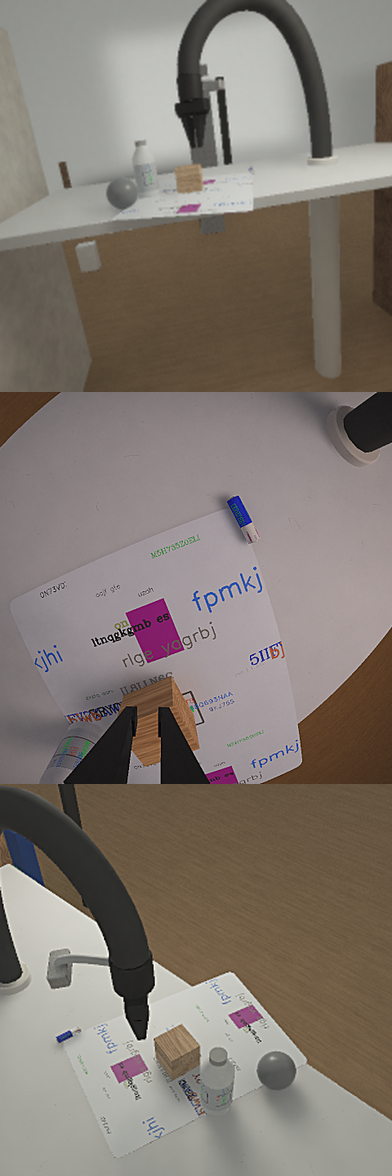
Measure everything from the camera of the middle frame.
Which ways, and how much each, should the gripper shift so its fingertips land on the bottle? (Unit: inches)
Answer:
Move the gripper 3.5 inches to the left, 3.7 inches down and 1.8 inches forward.
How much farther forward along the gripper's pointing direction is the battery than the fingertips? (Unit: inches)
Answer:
That'd be 3.5 inches.
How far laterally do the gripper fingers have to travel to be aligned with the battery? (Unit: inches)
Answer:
Should be 3.6 inches to the right.
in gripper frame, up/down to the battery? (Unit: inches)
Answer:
Offset is 5.9 inches up.
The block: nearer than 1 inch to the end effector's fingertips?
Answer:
no
